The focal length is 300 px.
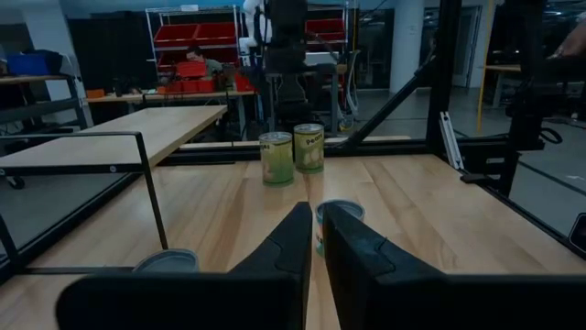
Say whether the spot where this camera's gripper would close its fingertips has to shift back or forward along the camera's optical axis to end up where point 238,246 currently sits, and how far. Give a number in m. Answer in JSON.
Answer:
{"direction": "forward", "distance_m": 0.315}

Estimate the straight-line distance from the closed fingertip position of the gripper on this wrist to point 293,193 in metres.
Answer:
0.47

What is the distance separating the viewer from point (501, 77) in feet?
15.04

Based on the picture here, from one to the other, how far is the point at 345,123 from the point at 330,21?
1.58 metres

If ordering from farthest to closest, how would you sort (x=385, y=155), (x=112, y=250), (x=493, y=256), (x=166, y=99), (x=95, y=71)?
(x=95, y=71) → (x=166, y=99) → (x=385, y=155) → (x=112, y=250) → (x=493, y=256)

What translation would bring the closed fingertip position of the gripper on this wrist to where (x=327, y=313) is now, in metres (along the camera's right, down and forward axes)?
(0.024, 0.133, 0.198)

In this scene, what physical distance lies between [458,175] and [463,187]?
61mm

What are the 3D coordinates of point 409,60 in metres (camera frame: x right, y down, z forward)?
(1.858, -1.725, 4.770)

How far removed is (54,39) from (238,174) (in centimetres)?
480.5

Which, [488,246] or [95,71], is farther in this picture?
[95,71]

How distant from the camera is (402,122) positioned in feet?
14.50

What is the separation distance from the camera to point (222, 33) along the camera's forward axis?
4.11 m

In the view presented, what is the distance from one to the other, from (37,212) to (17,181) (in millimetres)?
837

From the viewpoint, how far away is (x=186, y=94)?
9.480ft

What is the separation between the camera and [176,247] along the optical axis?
429mm

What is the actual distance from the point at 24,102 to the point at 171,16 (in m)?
2.21

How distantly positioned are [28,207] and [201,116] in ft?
9.43

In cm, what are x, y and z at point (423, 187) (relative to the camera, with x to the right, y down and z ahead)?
(25.3, 3.9, 58.1)

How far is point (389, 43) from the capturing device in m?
4.73

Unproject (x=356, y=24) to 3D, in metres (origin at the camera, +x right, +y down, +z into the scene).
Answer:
(0.898, -2.083, 4.288)

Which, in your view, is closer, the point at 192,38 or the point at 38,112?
the point at 38,112

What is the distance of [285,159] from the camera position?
599 millimetres

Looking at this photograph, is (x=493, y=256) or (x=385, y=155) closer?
(x=493, y=256)

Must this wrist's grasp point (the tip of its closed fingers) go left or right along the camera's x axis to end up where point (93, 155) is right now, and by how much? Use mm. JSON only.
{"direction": "left", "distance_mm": 254}

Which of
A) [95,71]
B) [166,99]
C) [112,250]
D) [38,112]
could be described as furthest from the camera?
[95,71]

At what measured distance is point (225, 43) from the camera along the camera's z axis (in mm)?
3937

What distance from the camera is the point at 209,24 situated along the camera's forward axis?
409.8 centimetres
